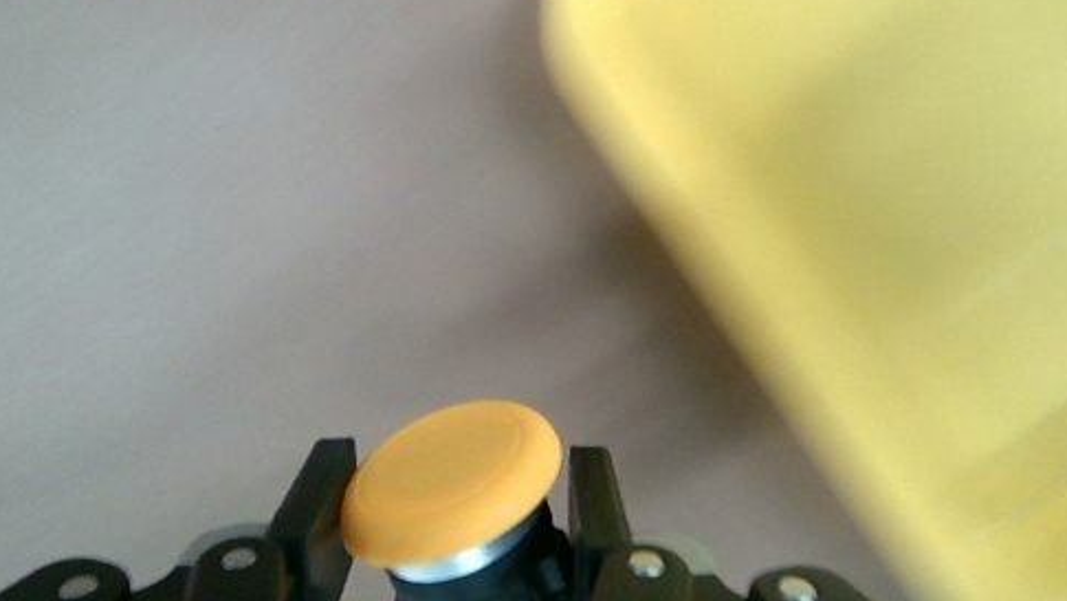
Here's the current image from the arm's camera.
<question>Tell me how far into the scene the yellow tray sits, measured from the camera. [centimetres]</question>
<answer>25.3 centimeters.</answer>
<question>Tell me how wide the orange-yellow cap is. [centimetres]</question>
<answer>3.8 centimeters.</answer>
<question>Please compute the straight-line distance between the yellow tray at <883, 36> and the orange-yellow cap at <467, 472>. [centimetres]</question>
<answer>18.6 centimeters.</answer>
